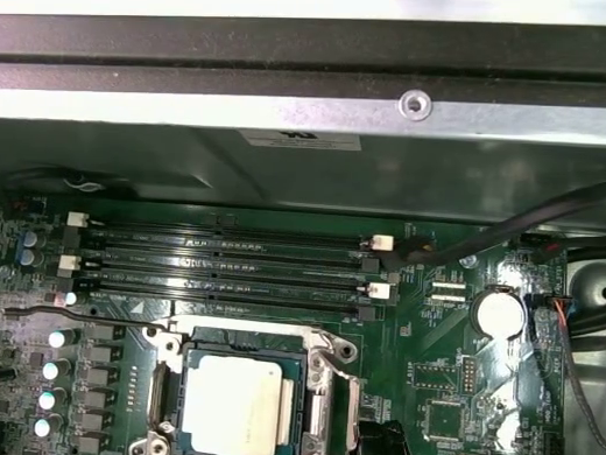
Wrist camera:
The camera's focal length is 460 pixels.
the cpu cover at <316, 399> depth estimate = 20.4 centimeters
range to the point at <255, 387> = 20.4 centimeters
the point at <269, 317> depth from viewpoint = 21.3 centimeters
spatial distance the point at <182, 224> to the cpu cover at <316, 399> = 10.2 centimeters
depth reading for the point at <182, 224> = 22.3 centimeters
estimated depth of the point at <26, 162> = 18.8 centimeters
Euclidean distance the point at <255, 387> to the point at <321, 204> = 8.5 centimeters
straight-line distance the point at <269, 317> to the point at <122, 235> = 8.2 centimeters
